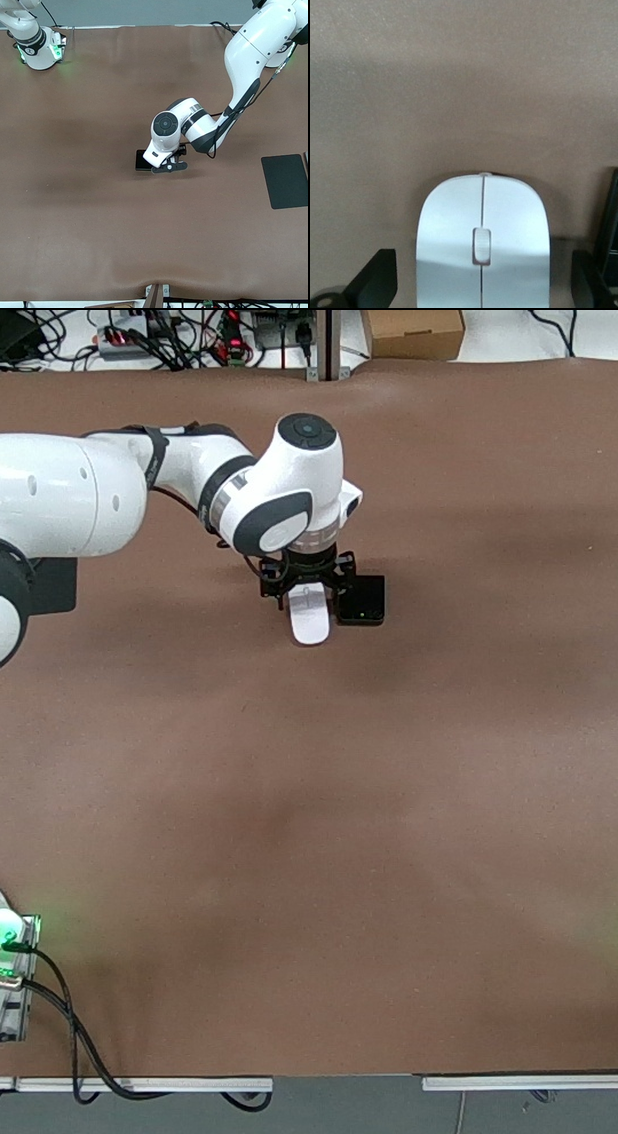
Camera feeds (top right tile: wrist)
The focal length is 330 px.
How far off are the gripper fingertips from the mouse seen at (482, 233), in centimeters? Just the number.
4.2

